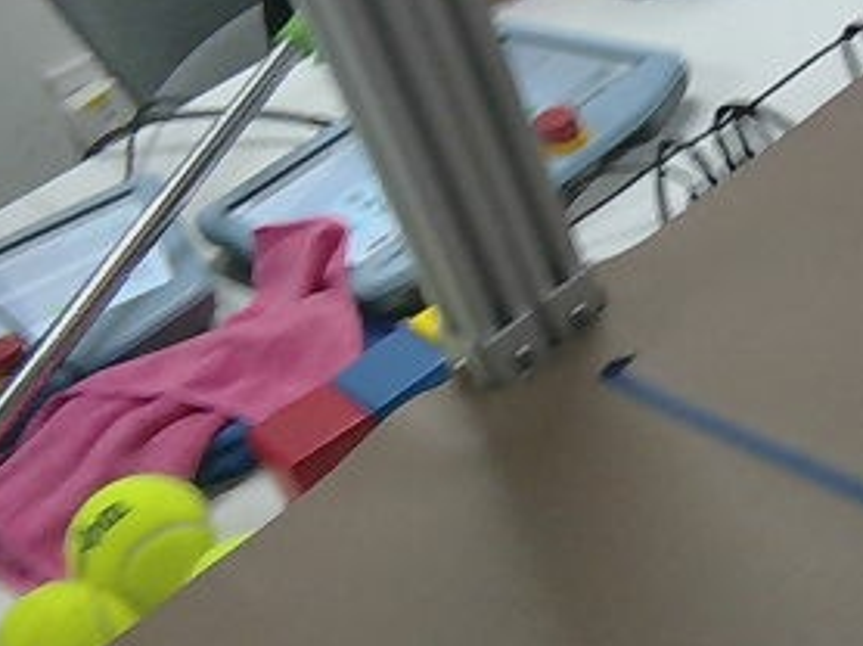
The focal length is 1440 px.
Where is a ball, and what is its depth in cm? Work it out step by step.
Location: (135, 538)
Edge pixels: (104, 587), (177, 479)
Size in the image = sqrt((177 - 104)^2 + (587 - 479)^2) = 130 px
Actual size: about 7.0 cm
Depth = focal length * actual size / size in the image = 1440 * 7.0 / 130 = 77.5 cm
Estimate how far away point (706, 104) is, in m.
1.084
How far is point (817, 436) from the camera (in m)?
0.575
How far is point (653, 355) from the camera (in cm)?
64.9
